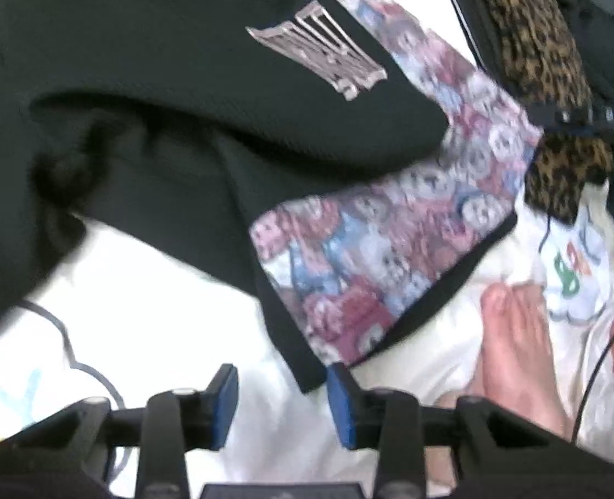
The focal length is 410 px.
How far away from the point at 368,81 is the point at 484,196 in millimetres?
115

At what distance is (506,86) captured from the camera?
0.35m

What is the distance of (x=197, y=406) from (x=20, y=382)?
0.12 meters

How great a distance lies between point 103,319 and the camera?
0.548 ft

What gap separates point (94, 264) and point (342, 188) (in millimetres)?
136

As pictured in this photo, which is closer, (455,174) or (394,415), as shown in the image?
(394,415)

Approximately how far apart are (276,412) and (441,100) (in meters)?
0.25

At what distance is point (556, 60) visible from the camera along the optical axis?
0.33 metres

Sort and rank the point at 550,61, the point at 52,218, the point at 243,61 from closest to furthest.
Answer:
the point at 52,218
the point at 243,61
the point at 550,61

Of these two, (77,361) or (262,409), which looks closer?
(77,361)

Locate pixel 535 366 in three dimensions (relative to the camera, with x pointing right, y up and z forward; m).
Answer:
(0.178, -0.087, 0.266)

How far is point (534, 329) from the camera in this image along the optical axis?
285 millimetres

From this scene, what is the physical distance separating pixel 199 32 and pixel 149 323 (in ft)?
0.56

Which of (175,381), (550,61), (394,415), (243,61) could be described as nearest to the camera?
(394,415)

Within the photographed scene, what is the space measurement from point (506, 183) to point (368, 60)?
0.454 feet

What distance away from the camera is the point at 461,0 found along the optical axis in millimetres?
347

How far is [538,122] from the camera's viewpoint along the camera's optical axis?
0.981 feet

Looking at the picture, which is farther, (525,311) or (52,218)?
(525,311)

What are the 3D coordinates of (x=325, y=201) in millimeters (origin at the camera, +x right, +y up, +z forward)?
(10, 26, 215)

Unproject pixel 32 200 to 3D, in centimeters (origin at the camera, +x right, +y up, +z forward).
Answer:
(-11.2, 2.2, 13.8)

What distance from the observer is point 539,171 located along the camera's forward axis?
0.32 m

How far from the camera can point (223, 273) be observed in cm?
18.5

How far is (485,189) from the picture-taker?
27.4cm
